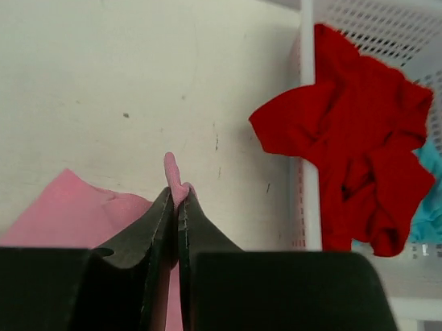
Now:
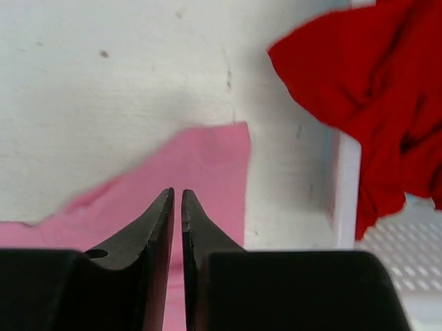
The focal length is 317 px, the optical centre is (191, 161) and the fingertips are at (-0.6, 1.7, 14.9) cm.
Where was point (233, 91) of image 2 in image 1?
[219, 154]
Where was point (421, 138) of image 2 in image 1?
[355, 191]
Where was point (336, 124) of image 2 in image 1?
[299, 154]
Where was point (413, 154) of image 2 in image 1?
[351, 202]
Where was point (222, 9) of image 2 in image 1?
[213, 97]
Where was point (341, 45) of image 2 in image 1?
[299, 104]
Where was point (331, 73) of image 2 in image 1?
[295, 120]
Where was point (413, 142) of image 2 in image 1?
[350, 193]
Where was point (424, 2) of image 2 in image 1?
[341, 87]
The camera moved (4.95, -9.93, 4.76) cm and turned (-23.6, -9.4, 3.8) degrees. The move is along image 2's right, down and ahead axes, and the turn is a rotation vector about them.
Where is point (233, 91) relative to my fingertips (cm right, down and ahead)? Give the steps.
Match in image 1: (219, 154)
Lens distortion: small
Without the rotation = (219, 154) rotated by (23.6, 9.4, -3.8) degrees = (274, 7)
Disparity in y = 7 - 91 = -84 px
Pixels from centre = 7 - 161 = -154 px
Depth = (focal length · move down - pixels from centre · move ahead) / disparity = (317 · (-9.93) - (-154) · 4.76) / (-84) = (-3147.81 - (-733.04)) / (-84) = -2414.77 / (-84) = 28.7 cm
Right of the camera = (x - centre x) · depth / focal length = (233 - 191) · 28.7 / 317 = 3.8 cm
Down from the camera = (y - centre y) · depth / focal length = (91 - 161) · 28.7 / 317 = -6.3 cm
From the fingertips = (right, down, depth) - fingertips = (3.8, -6.3, 28.7) - (-0.6, 1.7, 14.9) = (4.4, -8.0, 13.8) cm
Between the fingers? no
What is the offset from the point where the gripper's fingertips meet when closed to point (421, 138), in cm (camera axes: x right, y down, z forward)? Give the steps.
Match in image 1: (355, 191)
Lens distortion: small
Without the rotation = (355, 191) rotated by (23.6, 9.4, -3.8) degrees = (438, 37)
Disparity in y = 37 - 138 = -101 px
Pixels from centre = 37 - 161 = -124 px
Depth = (focal length · move down - pixels from centre · move ahead) / disparity = (317 · (-9.93) - (-124) · 4.76) / (-101) = (-3147.81 - (-590.24)) / (-101) = -2557.57 / (-101) = 25.3 cm
Right of the camera ≈ 18.7 cm
Down from the camera ≈ -1.8 cm
From the fingertips = (right, down, depth) - fingertips = (18.7, -1.8, 25.3) - (-0.6, 1.7, 14.9) = (19.3, -3.5, 10.4) cm
Between the fingers? no
